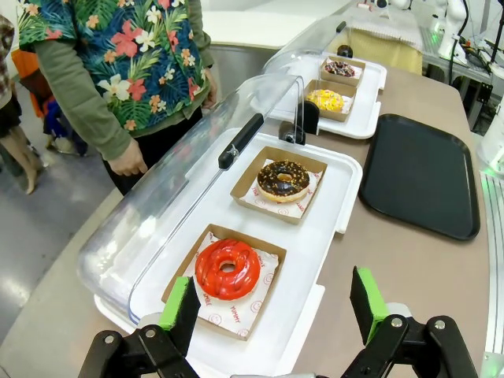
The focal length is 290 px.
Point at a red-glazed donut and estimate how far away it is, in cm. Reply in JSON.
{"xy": [223, 285], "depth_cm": 36.4}
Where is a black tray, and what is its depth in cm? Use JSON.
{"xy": [419, 177], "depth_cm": 52.9}
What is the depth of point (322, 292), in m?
0.364
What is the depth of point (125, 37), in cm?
52.2
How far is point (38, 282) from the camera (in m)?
1.374
